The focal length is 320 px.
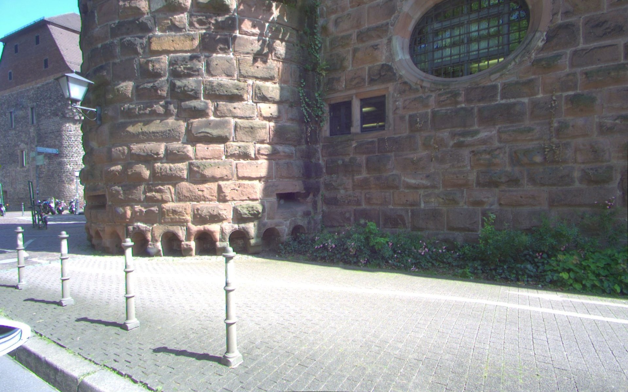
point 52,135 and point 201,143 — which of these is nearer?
point 201,143

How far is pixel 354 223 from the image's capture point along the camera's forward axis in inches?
305

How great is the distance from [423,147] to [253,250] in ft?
13.9

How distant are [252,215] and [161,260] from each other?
2.00 metres

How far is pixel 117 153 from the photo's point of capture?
6.96 metres

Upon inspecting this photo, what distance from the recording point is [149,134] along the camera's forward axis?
22.1 feet

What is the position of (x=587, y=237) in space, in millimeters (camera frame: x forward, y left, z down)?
(5449, -4628, 590)

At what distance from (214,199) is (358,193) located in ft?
10.7

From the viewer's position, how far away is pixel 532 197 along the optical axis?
19.3 ft

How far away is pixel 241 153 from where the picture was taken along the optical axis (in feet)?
22.6

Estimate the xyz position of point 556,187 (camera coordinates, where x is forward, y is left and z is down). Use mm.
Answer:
(5699, -4301, -244)

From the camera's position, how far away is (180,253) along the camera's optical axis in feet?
23.3

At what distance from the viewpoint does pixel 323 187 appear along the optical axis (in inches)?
320

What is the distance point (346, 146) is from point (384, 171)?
1.12 m

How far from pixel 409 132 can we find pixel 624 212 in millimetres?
3826

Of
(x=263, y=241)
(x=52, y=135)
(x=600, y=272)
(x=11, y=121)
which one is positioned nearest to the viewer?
(x=600, y=272)

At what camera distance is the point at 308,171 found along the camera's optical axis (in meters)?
7.74

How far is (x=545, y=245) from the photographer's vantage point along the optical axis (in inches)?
207

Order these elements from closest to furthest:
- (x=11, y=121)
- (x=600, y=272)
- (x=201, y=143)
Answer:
1. (x=600, y=272)
2. (x=201, y=143)
3. (x=11, y=121)

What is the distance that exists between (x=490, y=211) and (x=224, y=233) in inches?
211

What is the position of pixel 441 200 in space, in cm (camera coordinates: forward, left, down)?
(666, -262, -2)

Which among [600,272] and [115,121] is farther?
[115,121]

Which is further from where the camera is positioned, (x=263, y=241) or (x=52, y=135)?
(x=52, y=135)
